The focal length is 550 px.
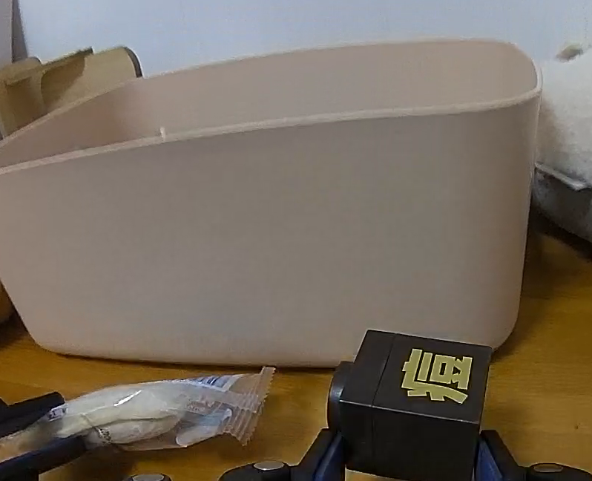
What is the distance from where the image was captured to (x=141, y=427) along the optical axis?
0.195 m

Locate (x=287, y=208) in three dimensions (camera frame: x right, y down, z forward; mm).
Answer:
(-3, -11, 197)

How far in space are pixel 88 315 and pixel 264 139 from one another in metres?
0.136

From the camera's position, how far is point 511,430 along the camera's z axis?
0.635 ft

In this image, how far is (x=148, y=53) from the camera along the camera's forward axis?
1.938ft

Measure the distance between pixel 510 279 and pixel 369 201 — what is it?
0.068 m

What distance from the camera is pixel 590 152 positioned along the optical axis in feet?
0.795

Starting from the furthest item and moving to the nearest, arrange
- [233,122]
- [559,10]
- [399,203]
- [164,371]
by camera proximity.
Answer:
[559,10] → [233,122] → [164,371] → [399,203]

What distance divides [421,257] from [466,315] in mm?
34

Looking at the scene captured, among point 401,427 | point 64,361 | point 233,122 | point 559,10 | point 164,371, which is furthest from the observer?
point 559,10

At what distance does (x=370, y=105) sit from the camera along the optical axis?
1.202ft

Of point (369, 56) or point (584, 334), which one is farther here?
point (369, 56)

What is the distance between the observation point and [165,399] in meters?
0.195

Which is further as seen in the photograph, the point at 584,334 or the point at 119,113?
the point at 119,113

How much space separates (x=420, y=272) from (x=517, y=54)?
155 mm

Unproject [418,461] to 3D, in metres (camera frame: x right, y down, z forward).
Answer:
(0.030, 0.055, 0.129)

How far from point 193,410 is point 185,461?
0.034 m

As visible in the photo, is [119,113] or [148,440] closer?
[148,440]

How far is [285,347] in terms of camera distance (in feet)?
0.769

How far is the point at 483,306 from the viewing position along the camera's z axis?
8.16 inches

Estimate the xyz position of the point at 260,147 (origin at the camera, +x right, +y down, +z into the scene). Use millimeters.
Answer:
(-13, -31, 186)

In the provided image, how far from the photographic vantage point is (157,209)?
0.210m

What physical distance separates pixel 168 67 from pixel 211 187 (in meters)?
0.444
